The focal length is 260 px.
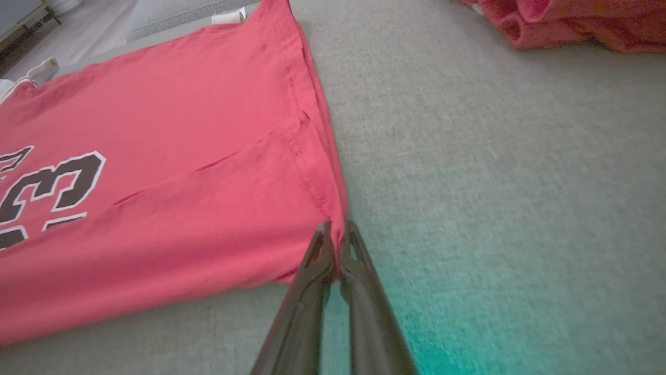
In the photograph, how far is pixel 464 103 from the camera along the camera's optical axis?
139mm

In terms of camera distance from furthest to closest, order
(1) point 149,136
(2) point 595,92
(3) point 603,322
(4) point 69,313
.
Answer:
(1) point 149,136
(2) point 595,92
(4) point 69,313
(3) point 603,322

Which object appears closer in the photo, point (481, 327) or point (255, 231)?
point (481, 327)

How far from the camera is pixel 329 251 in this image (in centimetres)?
8.7

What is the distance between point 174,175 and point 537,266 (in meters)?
0.18

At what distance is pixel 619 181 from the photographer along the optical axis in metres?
0.11

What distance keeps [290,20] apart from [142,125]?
0.433ft

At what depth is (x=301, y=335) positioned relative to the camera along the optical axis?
0.06 meters

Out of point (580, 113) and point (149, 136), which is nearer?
point (580, 113)

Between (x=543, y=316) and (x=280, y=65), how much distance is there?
19.4cm

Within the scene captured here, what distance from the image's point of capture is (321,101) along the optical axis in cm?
15.1

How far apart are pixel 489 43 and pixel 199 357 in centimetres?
23.8

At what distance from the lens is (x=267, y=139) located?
0.14m

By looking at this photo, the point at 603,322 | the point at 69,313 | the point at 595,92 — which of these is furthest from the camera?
the point at 595,92

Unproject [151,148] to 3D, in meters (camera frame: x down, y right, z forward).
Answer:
(-0.037, -0.113, 0.156)

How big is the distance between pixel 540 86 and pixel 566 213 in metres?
0.08

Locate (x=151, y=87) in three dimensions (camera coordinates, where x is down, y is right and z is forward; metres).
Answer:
(-0.091, -0.137, 0.189)

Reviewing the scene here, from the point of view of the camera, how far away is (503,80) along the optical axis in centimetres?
14.4

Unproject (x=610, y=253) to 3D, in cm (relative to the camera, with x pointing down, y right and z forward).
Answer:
(1.8, 10.7, 9.3)

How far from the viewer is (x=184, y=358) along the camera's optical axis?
101 millimetres

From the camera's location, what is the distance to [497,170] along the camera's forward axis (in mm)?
117

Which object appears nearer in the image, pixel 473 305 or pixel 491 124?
pixel 473 305
